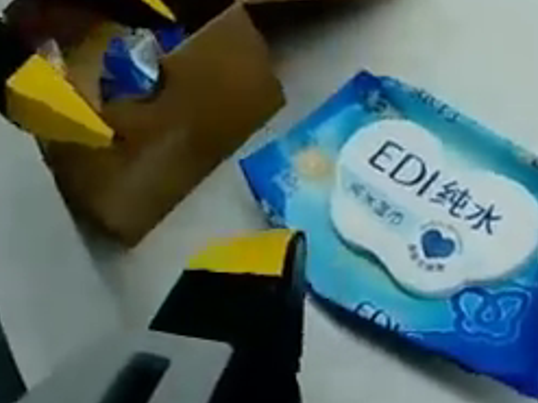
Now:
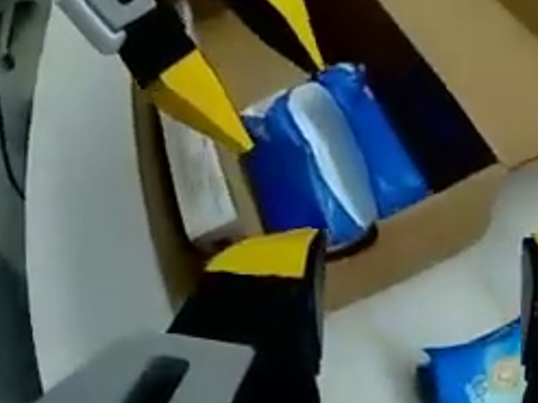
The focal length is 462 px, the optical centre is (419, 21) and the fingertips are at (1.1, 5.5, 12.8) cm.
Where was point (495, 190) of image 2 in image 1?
[270, 55]
